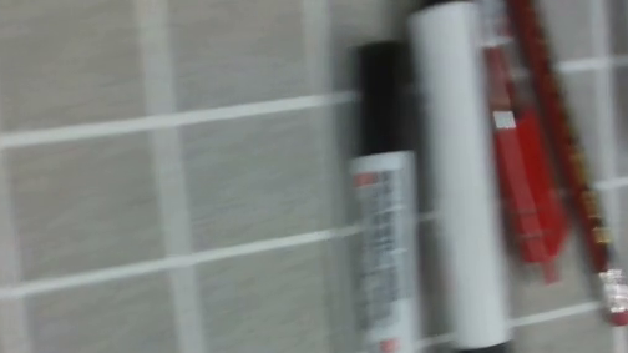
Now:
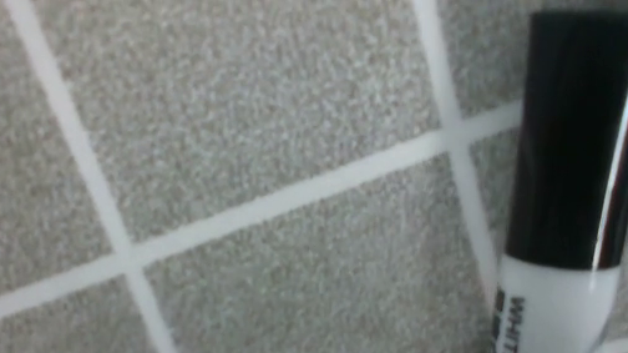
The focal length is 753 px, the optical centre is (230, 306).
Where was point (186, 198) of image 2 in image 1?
[185, 104]
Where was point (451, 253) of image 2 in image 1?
[306, 161]
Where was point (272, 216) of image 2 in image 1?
[224, 122]
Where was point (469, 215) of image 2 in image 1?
[315, 143]
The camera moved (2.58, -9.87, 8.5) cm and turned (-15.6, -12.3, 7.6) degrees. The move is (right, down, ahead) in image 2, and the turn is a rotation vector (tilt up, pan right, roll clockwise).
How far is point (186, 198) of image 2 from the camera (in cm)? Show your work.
Same point in image 1: (185, 104)
Lens distortion: small
With the camera's turn undone = (185, 104) rotated by (15.6, 12.3, -7.6) degrees = (308, -144)
Shift in y = -144 − 198 = -342 px
Pixels from centre = -144 − 306 = -450 px
Depth = (focal length × move down − pixels from centre × move ahead) ÷ shift = (753 × (-9.87) − (-450) × 8.5) ÷ (-342) = (-7432.11 − (-3825)) ÷ (-342) = -3607.11 ÷ (-342) = 10.5 cm
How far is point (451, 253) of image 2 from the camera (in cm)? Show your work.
Same point in image 1: (306, 161)
Lens distortion: small
With the camera's turn undone = (306, 161) rotated by (15.6, 12.3, -7.6) degrees = (455, -105)
Shift in y = -105 − 253 = -358 px
Pixels from centre = -105 − 306 = -411 px
Depth = (focal length × move down − pixels from centre × move ahead) ÷ shift = (753 × (-9.87) − (-411) × 8.5) ÷ (-358) = (-7432.11 − (-3493.5)) ÷ (-358) = -3938.61 ÷ (-358) = 11.0 cm
